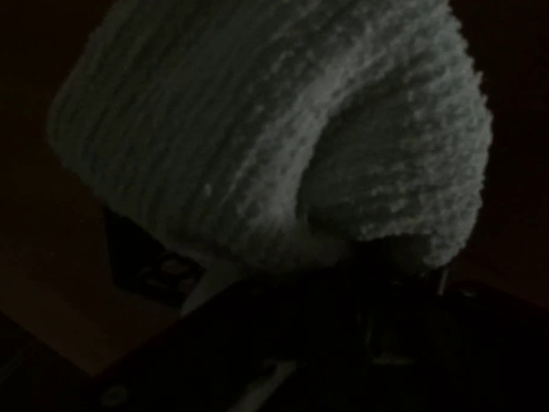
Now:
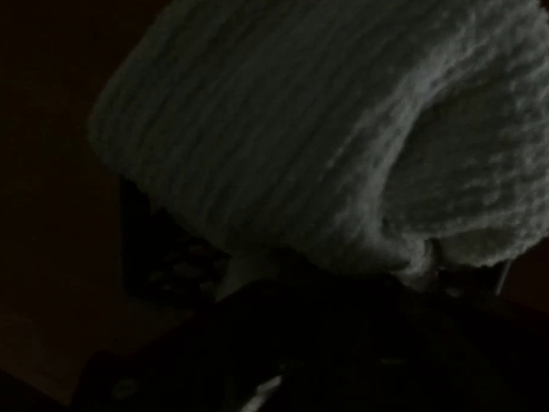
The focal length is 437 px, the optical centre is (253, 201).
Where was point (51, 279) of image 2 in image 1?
[115, 291]
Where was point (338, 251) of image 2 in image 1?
on the gripper
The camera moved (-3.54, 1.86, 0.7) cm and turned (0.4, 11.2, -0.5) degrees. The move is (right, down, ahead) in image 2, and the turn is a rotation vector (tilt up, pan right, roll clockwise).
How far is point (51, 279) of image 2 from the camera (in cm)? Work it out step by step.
Same point in image 1: (115, 291)
Lens distortion: small
With the camera's turn undone = (115, 291) rotated by (-0.4, -11.2, 0.5) degrees = (12, 301)
Parallax in x = 12 - 51 = -39 px
Pixels from centre = 12 - 253 = -241 px
Depth = (focal length * move right - pixels from centre * move ahead) / parallax = (437 * (-3.54) - (-241) * 0.7) / (-39) = (-1546.98 - (-168.7)) / (-39) = -1378.28 / (-39) = 35.3 cm
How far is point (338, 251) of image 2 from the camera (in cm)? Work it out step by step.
Same point in image 1: it moves with the camera, so can't triangulate
Estimated depth: about 10.7 cm
